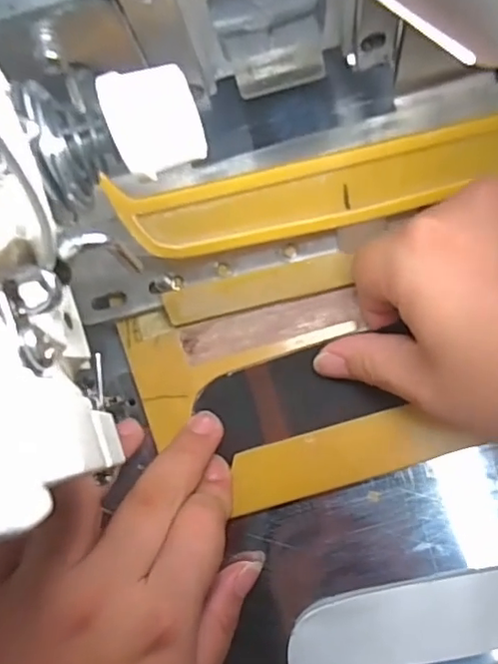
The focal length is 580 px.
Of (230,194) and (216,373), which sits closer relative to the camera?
(230,194)

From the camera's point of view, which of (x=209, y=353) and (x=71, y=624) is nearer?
(x=71, y=624)

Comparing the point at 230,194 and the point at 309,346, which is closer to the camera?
the point at 230,194

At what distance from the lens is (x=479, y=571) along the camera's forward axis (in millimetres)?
246

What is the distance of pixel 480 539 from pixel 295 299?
14.1 centimetres

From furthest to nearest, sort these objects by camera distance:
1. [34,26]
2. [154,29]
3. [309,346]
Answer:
1. [309,346]
2. [154,29]
3. [34,26]

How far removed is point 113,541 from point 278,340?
0.365 feet

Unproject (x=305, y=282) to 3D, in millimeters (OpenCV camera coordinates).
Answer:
(26, -19, 266)

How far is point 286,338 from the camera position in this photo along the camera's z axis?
0.883ft

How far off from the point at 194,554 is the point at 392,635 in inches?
4.23

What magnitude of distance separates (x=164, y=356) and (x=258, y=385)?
0.144ft

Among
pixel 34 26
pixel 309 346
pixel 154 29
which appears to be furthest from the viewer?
pixel 309 346

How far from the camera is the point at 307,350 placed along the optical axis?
268 millimetres

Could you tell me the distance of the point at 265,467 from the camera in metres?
0.26

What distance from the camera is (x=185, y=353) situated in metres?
0.28

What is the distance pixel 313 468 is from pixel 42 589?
119 millimetres

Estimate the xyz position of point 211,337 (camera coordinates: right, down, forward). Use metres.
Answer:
(-0.016, 0.005, 0.276)

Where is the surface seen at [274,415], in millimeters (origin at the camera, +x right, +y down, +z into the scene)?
(12, 40, 267)

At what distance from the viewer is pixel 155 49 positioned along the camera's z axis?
230 mm

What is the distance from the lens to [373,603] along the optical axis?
0.25m

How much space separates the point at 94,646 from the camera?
0.20m

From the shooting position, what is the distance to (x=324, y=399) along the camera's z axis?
0.26 m

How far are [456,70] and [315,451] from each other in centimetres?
16.7
